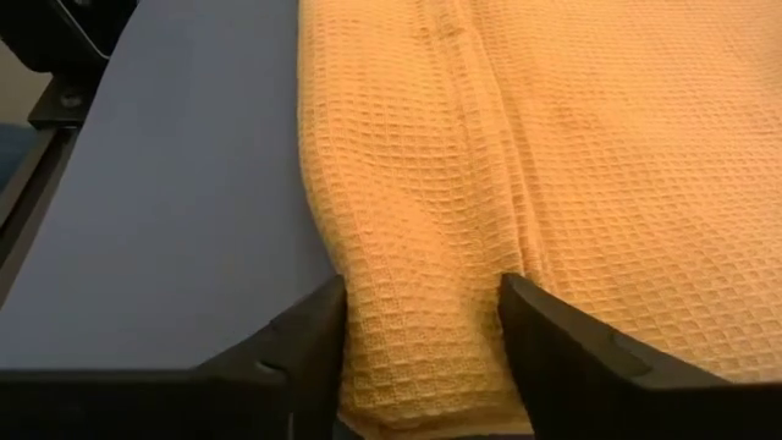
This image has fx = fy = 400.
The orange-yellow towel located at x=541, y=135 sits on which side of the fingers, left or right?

Right.

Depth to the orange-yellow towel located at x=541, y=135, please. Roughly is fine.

About 14 cm.

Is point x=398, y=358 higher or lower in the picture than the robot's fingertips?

Lower.

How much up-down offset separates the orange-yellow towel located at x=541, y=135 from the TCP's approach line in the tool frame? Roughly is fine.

4 cm up.

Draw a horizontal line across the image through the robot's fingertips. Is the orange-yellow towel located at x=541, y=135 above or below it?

Above.

